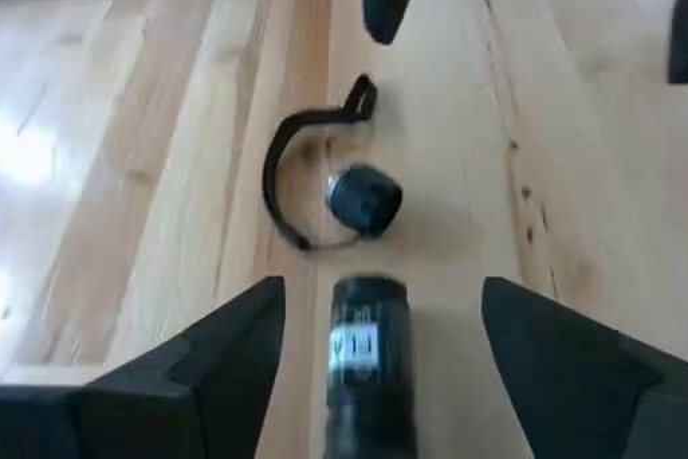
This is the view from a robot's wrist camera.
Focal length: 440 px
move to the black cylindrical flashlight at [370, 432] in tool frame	0.1 inches to the left, 1.8 inches down, 0.0 inches forward
